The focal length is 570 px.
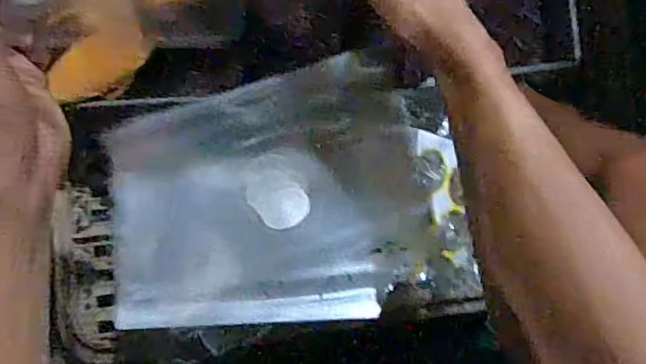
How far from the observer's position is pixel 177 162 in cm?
46.6

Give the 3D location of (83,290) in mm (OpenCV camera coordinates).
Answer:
(-200, 91, 499)

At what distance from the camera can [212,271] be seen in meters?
0.47

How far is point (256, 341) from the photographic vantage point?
46.5 centimetres

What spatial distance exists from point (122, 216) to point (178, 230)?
0.04 meters

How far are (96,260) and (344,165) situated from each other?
0.748 feet

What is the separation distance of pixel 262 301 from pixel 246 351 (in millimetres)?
40

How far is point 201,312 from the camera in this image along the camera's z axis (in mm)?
468

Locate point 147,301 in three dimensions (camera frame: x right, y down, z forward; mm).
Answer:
(-137, 94, 464)

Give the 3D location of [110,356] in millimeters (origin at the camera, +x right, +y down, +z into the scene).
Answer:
(-174, 143, 489)

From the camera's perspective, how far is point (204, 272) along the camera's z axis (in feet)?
1.55

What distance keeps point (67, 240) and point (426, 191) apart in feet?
1.00

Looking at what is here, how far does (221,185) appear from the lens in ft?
1.55

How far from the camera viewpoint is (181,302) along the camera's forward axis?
46.7cm

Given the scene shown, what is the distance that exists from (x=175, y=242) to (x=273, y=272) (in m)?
0.08

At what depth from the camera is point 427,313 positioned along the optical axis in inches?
18.04

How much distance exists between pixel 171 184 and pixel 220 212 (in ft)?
0.15

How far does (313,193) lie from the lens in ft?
1.56
